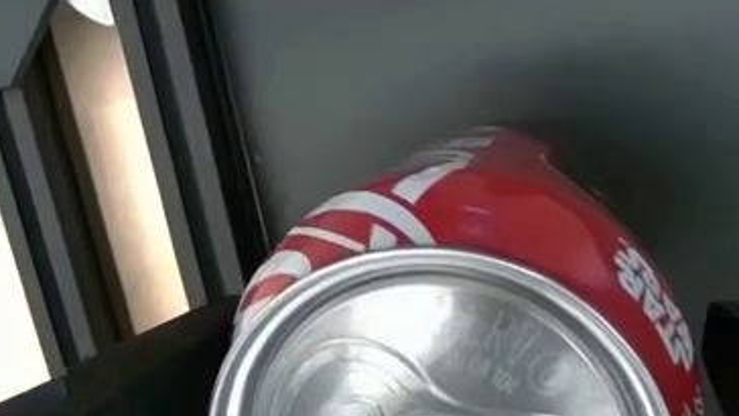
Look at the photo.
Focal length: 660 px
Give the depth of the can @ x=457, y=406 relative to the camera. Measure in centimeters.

Along the camera's viewing axis, the can @ x=457, y=406 is 6.9 cm out.

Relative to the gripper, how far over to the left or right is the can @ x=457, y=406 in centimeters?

The horizontal offset in the image from the tool tip to the can @ x=457, y=406 is 0.6 cm left.

